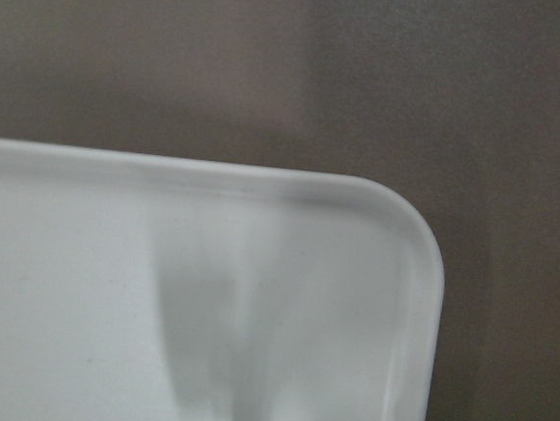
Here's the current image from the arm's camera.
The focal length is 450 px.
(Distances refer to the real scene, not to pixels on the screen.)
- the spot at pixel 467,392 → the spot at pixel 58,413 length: 14.8 cm.
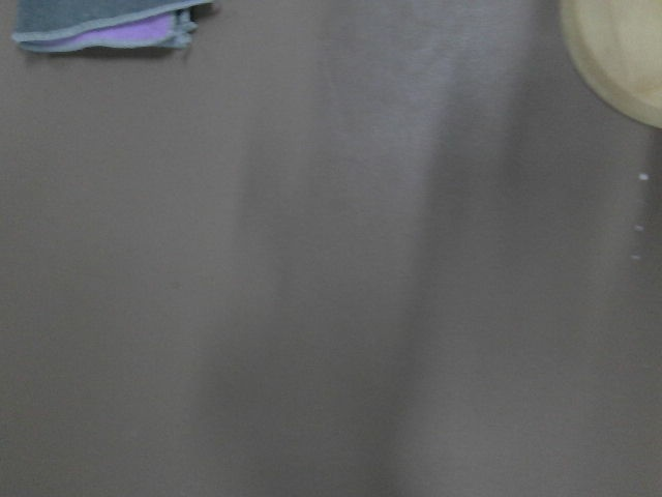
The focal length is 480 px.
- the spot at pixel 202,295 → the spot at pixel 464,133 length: 19.0 cm.
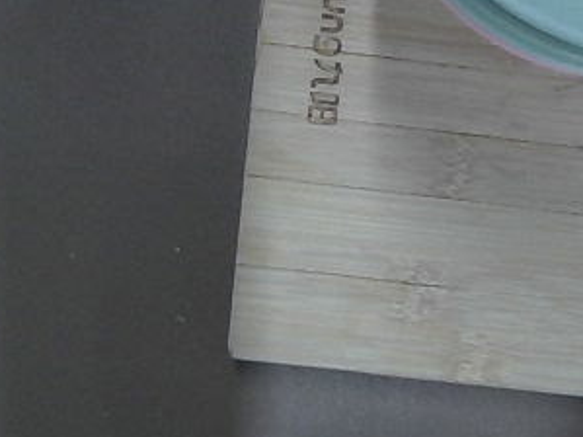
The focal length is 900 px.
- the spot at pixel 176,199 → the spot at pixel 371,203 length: 7.1 cm.
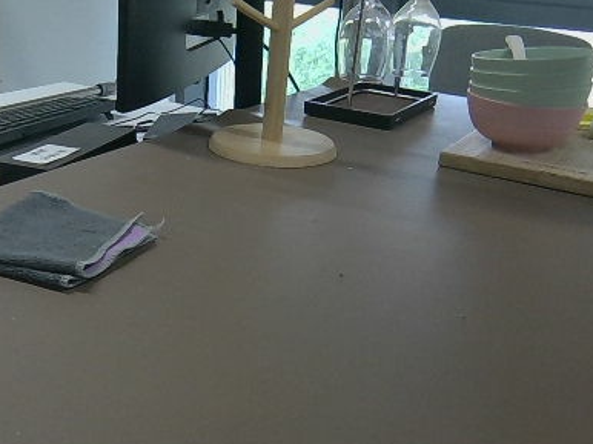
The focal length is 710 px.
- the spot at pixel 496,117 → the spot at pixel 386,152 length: 12.7 cm.
